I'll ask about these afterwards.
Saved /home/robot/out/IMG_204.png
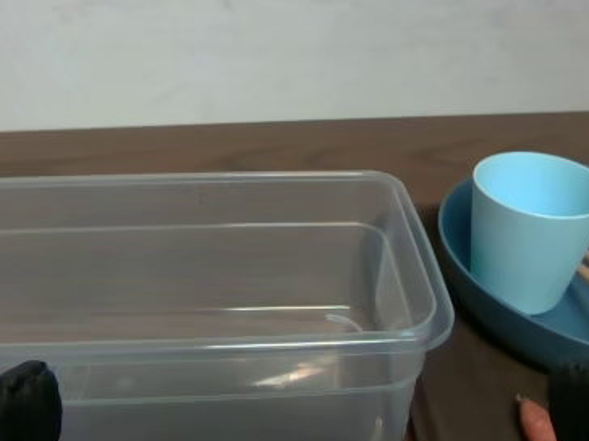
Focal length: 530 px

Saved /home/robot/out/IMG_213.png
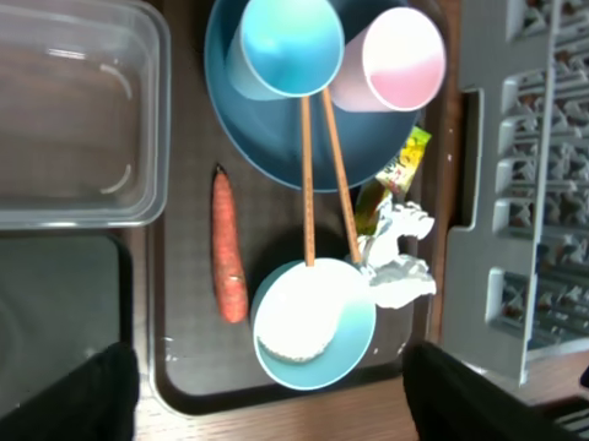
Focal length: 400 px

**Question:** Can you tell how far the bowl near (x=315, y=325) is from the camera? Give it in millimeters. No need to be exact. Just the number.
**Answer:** 398

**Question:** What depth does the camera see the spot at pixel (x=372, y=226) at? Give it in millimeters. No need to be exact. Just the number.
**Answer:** 360

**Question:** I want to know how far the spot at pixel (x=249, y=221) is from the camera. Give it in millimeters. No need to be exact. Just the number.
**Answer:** 367

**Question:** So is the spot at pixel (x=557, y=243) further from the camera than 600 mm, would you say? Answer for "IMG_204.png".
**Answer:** No.

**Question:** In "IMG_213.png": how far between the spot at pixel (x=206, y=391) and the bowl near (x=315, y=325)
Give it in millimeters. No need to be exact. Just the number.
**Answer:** 121

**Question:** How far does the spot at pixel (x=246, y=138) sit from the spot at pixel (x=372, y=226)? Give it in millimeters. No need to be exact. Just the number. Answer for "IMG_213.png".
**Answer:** 135

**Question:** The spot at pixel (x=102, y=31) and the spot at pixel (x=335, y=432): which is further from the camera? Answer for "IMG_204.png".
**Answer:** spot at pixel (x=102, y=31)

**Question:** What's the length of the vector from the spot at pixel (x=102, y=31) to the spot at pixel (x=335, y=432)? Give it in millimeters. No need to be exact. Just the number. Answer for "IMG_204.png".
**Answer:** 500

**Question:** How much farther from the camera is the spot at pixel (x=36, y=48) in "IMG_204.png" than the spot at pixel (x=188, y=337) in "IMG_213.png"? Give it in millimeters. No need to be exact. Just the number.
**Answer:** 219

